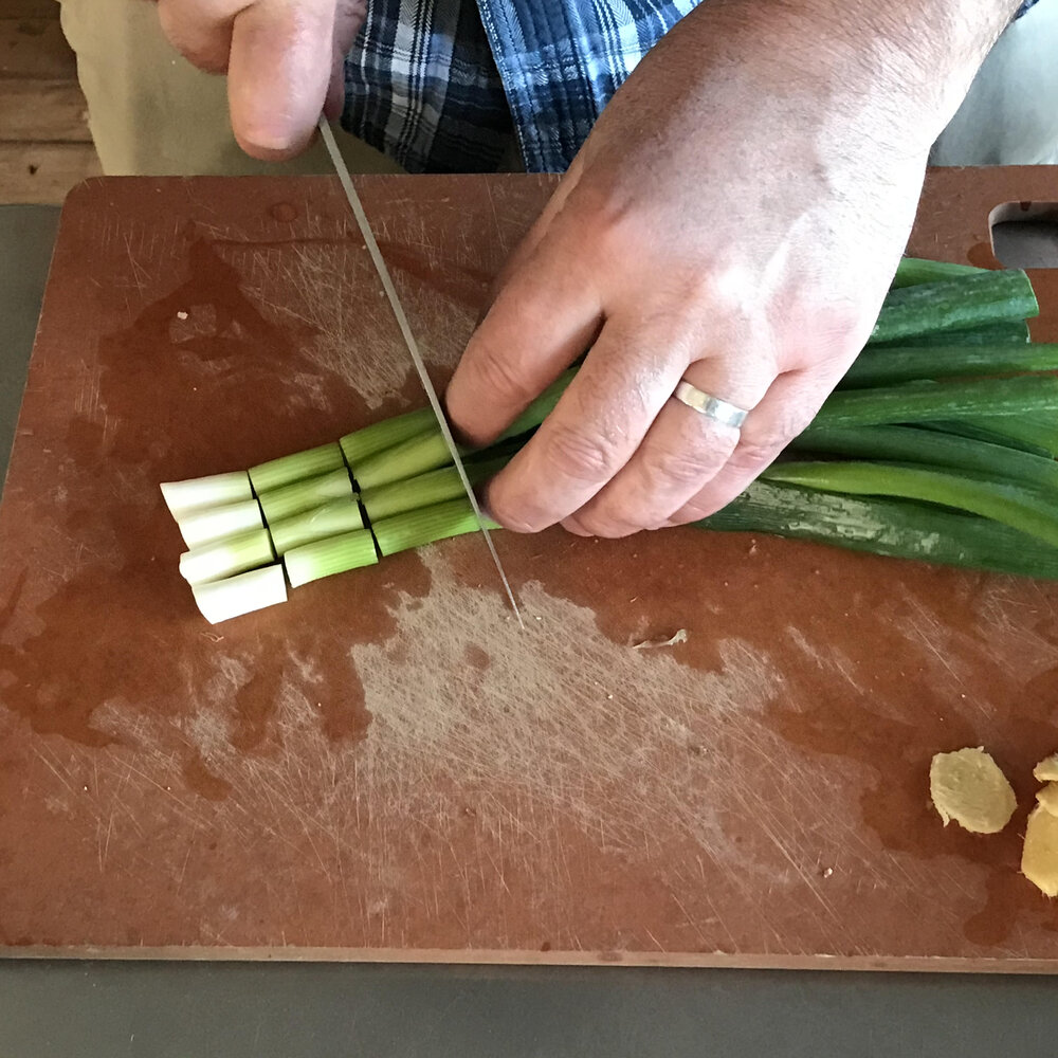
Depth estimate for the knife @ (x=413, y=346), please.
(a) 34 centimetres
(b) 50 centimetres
(b)
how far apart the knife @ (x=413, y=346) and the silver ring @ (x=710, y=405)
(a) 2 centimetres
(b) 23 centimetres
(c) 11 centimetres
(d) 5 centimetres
(c)
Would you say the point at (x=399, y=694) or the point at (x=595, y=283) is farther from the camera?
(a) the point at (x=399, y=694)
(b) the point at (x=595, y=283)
(a)
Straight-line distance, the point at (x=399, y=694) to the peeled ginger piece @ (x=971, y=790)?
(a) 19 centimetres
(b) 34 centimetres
(a)
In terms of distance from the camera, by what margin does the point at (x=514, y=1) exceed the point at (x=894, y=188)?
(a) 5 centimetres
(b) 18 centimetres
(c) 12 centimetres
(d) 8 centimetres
(c)
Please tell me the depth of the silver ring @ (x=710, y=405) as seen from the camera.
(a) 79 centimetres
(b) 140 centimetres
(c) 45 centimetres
(c)
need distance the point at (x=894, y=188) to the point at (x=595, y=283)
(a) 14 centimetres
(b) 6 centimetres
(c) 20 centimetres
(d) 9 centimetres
(d)
